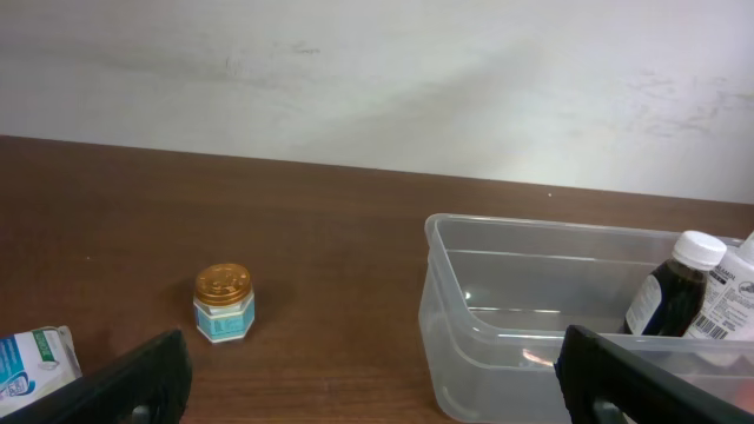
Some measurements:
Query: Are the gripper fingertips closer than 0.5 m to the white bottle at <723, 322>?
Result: Yes
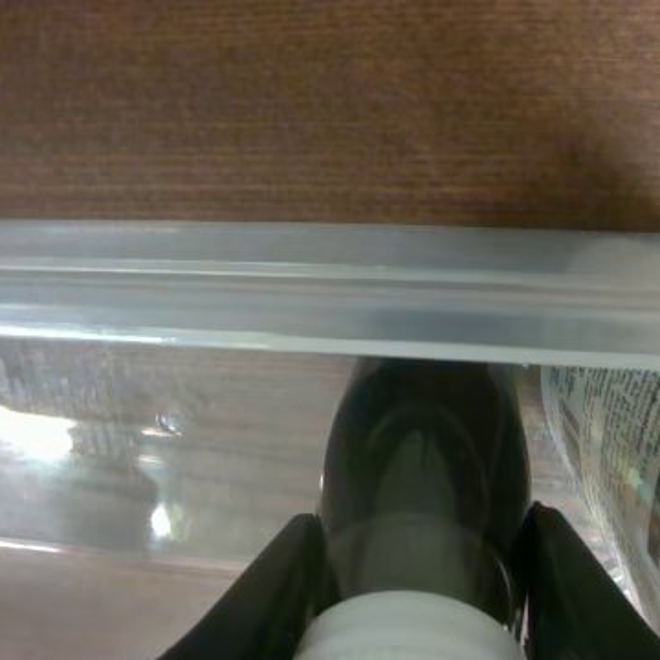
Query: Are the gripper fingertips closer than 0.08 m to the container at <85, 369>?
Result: No
